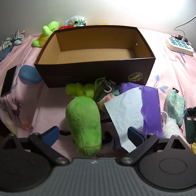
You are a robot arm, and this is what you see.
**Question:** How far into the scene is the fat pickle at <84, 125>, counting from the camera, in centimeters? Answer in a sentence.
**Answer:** Seen from the camera, the fat pickle at <84, 125> lies at a depth of 21.3 cm.

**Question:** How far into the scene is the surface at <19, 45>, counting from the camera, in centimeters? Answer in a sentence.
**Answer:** Seen from the camera, the surface at <19, 45> lies at a depth of 53.8 cm.

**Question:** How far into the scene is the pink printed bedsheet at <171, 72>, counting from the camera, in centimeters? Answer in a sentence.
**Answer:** Seen from the camera, the pink printed bedsheet at <171, 72> lies at a depth of 35.7 cm.

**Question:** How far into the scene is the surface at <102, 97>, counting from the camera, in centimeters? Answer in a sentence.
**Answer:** Seen from the camera, the surface at <102, 97> lies at a depth of 28.4 cm.

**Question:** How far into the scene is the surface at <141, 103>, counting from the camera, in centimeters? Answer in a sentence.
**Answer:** Seen from the camera, the surface at <141, 103> lies at a depth of 21.8 cm.

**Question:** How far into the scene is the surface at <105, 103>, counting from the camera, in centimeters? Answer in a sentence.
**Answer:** Seen from the camera, the surface at <105, 103> lies at a depth of 24.5 cm.

